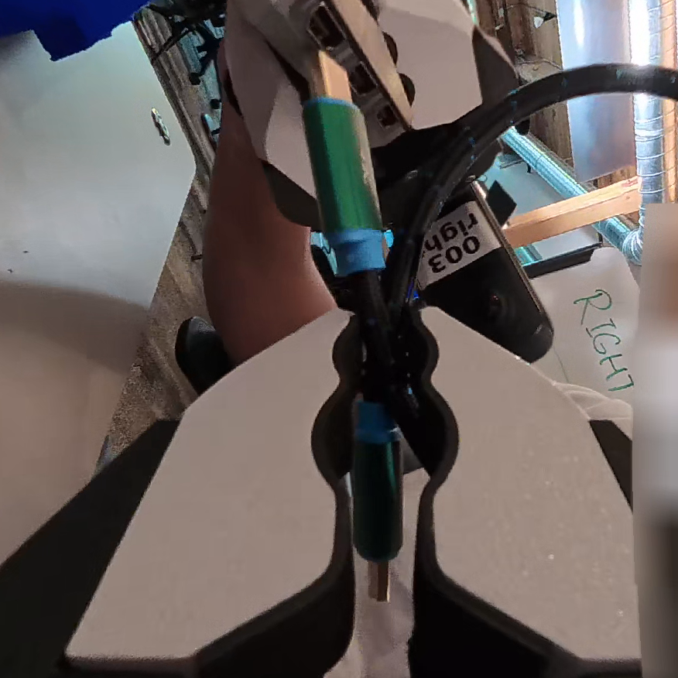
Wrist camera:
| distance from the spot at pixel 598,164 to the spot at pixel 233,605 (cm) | 507.9 |
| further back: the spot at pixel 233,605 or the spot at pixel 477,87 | spot at pixel 477,87 |
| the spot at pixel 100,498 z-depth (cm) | 8.3 |
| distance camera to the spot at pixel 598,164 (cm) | 455.9 |
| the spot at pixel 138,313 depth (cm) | 44.0 |
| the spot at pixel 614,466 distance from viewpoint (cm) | 8.2 |
